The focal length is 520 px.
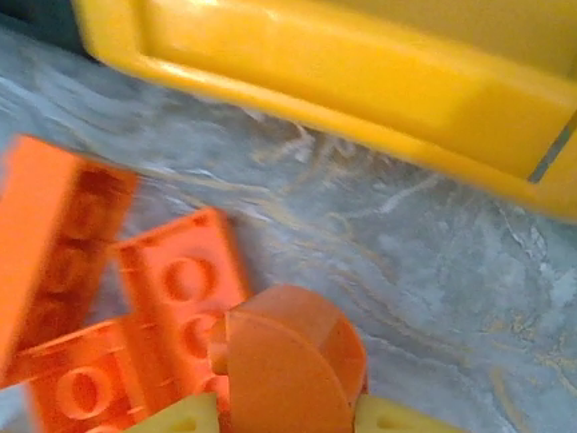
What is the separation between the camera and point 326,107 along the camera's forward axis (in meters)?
0.112

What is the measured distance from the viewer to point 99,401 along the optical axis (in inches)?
5.28

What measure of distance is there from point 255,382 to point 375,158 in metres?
0.082

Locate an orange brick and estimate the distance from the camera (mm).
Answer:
(287, 401), 79 mm

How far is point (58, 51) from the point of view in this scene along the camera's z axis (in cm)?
16.5

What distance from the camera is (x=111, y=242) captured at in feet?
0.508

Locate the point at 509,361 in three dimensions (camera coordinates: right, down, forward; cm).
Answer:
(5.7, 3.8, 13.4)

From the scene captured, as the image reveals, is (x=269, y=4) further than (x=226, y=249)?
No

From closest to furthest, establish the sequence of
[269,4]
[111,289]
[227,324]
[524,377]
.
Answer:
1. [227,324]
2. [269,4]
3. [524,377]
4. [111,289]

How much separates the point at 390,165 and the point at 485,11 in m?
0.046

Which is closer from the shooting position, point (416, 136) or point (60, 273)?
point (416, 136)

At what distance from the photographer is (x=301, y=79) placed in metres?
0.110

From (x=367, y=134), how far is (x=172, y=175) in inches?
2.64

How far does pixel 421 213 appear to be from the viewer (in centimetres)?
14.1

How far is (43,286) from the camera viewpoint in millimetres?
131

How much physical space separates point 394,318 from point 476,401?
3.0 cm

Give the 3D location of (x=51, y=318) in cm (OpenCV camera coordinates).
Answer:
(-6.5, 2.8, 14.1)

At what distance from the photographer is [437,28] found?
0.139 metres
